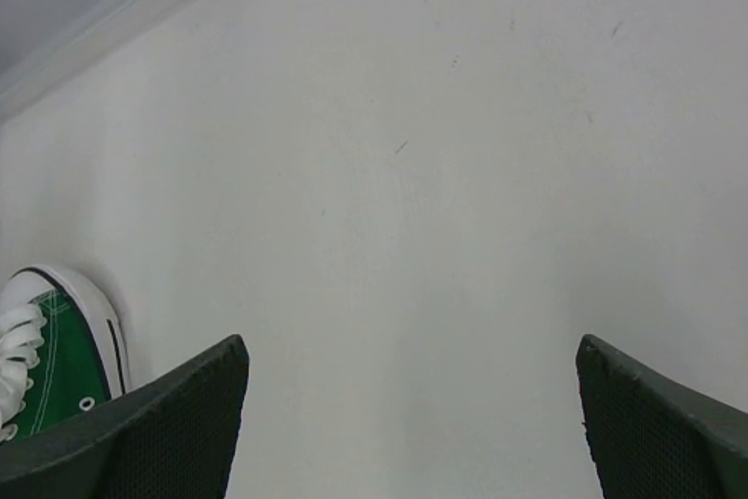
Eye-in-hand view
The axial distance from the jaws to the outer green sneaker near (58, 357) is 11.0cm.
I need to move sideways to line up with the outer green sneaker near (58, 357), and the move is 21.2cm to the left.
